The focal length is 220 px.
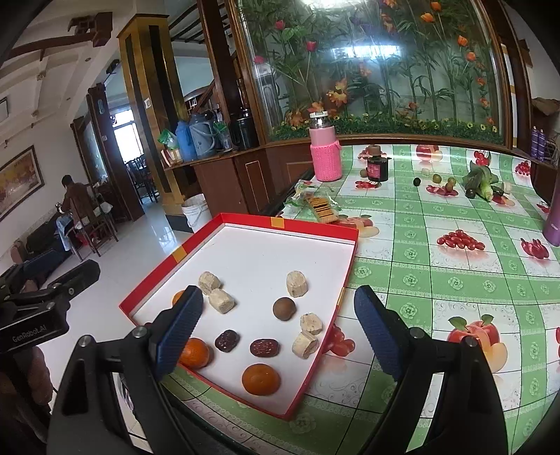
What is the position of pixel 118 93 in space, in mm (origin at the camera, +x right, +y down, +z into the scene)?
(-3596, -3100, 3117)

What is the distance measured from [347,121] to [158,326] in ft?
4.762

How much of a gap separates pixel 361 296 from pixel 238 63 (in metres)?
1.875

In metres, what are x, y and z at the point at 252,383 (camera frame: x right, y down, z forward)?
(-0.021, 0.127, 0.146)

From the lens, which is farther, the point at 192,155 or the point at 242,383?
the point at 192,155

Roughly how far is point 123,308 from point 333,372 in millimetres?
279

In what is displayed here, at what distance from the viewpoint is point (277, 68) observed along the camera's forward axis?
3.803 ft

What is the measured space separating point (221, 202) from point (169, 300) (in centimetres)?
150.5

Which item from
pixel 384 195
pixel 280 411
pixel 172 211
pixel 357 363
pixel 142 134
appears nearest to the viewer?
pixel 280 411

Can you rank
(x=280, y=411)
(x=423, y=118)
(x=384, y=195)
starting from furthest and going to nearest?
(x=423, y=118) → (x=384, y=195) → (x=280, y=411)

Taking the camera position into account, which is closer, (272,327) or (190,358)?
(190,358)

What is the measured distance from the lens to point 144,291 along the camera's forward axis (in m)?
0.268

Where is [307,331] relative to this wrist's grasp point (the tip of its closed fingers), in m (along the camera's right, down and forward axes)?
(0.027, 0.059, 0.058)

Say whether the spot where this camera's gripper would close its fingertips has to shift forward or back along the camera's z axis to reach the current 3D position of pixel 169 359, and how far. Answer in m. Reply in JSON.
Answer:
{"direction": "back", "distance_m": 0.064}

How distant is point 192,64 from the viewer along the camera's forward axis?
130.42 inches

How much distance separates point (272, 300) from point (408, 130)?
1.339 m

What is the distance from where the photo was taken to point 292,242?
13.39 inches

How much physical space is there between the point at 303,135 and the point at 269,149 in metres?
0.270

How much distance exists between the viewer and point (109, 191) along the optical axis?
9.394 feet

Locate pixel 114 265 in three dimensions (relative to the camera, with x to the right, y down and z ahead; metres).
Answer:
(-1.851, 0.399, 1.920)

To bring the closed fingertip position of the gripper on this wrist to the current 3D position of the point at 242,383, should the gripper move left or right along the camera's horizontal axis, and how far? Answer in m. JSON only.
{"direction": "left", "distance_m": 0.031}

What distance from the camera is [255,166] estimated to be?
1.506 m

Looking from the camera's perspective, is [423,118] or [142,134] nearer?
[423,118]

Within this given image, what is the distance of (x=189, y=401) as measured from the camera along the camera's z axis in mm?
146

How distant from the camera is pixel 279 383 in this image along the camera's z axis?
0.528ft

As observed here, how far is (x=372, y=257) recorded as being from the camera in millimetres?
285

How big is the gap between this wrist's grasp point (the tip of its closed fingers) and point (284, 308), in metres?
0.097
